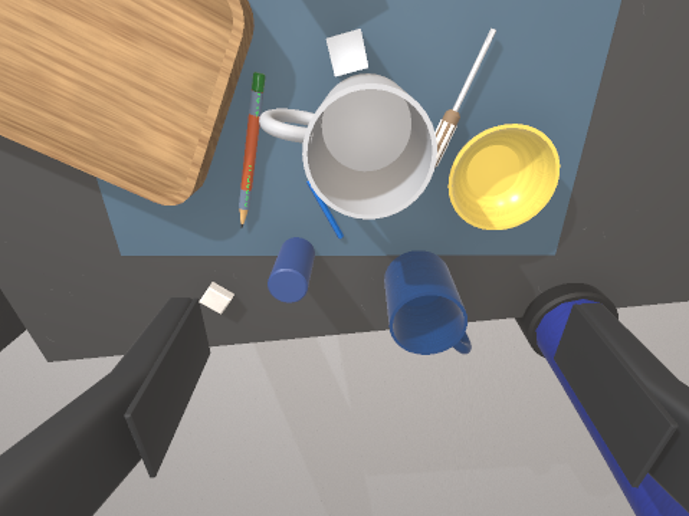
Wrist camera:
Guess how far point (344, 429) is from the lens. Roughly is fine.
=> The camera is separated from point (344, 429) by 1629 mm.
Does the cylinder near (292, 270) lie beyond 200 mm of the camera? Return a boolean.
=> True
Who's closer to the camera, the pen near (251, 144) or the cube near (347, 52)?
=> From the camera's viewpoint, the closer of the pen near (251, 144) and the cube near (347, 52) is the cube.
Calculate the distance from point (589, 450) to the cube near (347, 52). Roughly is fine.
=> Point (589, 450) and the cube near (347, 52) sit about 1943 mm from each other.
I need to know which of point (589, 450) and the mug near (363, 145) is farther from the camera.
=> In this photo, of point (589, 450) and the mug near (363, 145), the more distant one is point (589, 450).
